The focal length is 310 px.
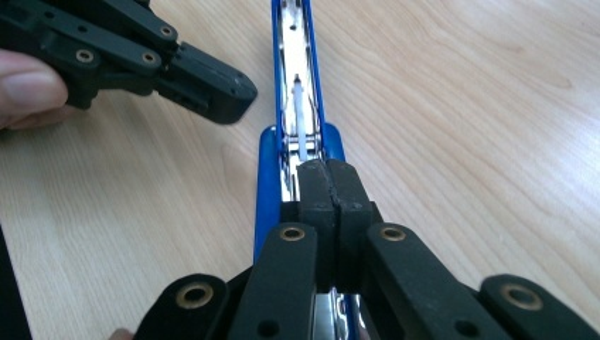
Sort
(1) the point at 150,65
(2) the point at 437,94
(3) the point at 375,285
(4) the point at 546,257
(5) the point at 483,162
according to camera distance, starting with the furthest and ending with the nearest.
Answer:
(2) the point at 437,94 → (5) the point at 483,162 → (4) the point at 546,257 → (1) the point at 150,65 → (3) the point at 375,285

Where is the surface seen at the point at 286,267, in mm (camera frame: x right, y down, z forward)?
(-2, 18, 58)

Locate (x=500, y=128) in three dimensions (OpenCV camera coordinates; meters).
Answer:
(0.130, -0.027, 0.199)

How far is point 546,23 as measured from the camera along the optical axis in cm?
24.2

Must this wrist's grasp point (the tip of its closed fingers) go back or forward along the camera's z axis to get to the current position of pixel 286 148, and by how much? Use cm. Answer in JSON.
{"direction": "forward", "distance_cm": 4.4}

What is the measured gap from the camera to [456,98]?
20.9 centimetres

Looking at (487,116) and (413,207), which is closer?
(413,207)

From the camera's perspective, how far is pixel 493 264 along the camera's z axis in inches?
6.33

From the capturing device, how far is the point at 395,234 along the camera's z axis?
69 mm

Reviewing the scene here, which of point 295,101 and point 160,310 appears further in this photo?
point 295,101

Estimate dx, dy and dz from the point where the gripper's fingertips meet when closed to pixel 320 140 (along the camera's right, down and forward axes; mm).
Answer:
(2, -21, 46)

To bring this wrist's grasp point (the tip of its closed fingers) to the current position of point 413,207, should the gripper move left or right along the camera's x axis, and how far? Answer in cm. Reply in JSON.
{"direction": "right", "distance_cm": 5.6}

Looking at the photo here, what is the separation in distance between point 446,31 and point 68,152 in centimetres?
28.0

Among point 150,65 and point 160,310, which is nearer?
point 160,310

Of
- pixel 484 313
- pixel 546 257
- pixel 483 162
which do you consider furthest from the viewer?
pixel 483 162

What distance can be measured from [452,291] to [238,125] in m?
0.169

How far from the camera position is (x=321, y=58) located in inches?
8.88

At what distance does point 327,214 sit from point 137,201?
143 mm

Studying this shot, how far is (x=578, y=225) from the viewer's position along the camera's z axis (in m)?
0.170

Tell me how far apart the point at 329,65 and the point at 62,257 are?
7.89 inches

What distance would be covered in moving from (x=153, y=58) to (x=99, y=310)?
12.5cm

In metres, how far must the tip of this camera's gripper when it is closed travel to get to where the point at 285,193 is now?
0.048

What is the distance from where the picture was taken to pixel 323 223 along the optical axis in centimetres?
7.5

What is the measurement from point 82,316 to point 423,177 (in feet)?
0.643

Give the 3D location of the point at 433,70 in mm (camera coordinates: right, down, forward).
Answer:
(97, -72, 220)

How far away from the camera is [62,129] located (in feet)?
0.653

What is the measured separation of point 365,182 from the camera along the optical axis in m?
0.182
